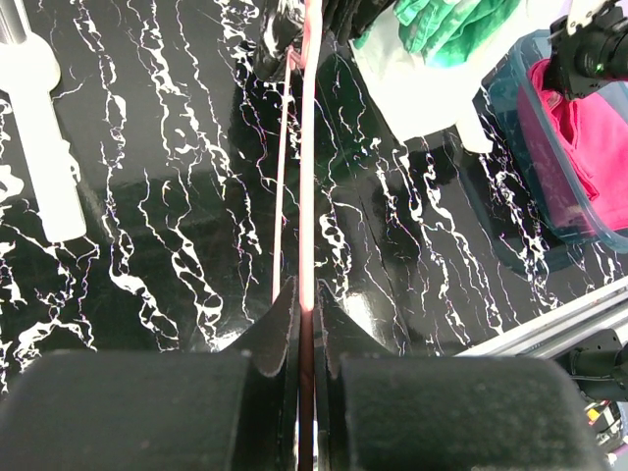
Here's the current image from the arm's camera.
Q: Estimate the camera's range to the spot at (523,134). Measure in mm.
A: About 564 mm.
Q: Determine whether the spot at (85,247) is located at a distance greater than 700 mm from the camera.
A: No.
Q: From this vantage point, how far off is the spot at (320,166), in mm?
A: About 465 mm.
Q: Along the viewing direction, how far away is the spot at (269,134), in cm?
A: About 45.2 cm.
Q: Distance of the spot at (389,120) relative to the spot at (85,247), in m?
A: About 0.396 m.
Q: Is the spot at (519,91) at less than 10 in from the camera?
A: No.
